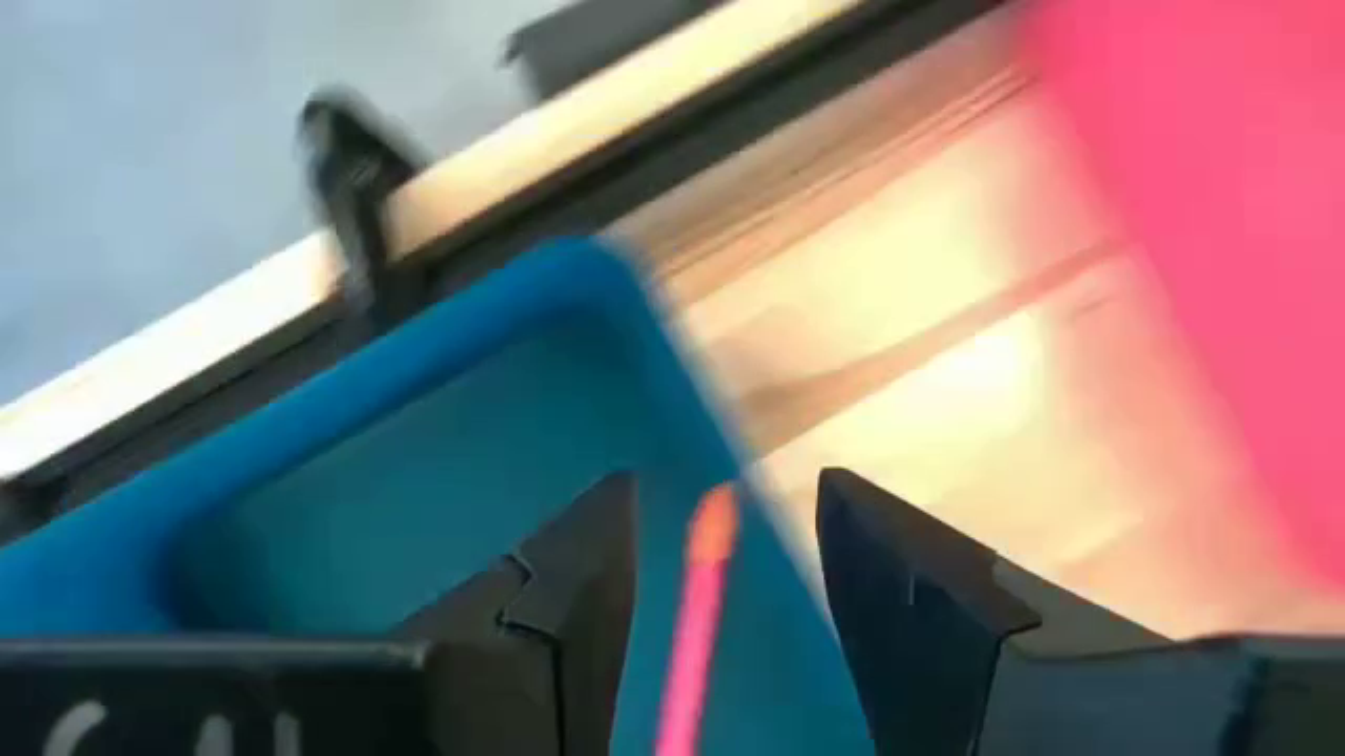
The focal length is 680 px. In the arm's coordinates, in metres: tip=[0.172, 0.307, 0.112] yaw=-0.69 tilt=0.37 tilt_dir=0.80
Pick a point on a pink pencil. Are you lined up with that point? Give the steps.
Pink pencil: at (711, 536)
Going straight down, the gripper lands at: (698, 449)
Gap right in the picture ≈ 0.003 m
Gap up in the picture ≈ -0.029 m
Picture right, in the arm's axes = (cos(yaw), sin(yaw)) = (cos(-0.69), sin(-0.69)) = (0.771, -0.637)
Picture up, in the arm's axes = (-sin(yaw), cos(yaw)) = (0.637, 0.771)
Move = gap right × picture right + gap up × picture up = 0.003 × (0.771, -0.637) + (-0.029) × (0.637, 0.771) = (-0.016, -0.024) m
New position = tip + move = (0.172, 0.307) + (-0.016, -0.024) = (0.156, 0.283) m
Length of the move = √((-0.016)² + (-0.024)²) = 0.029 m
Lined up (within 0.02 m)? 0.029 ≥ 0.02, so no
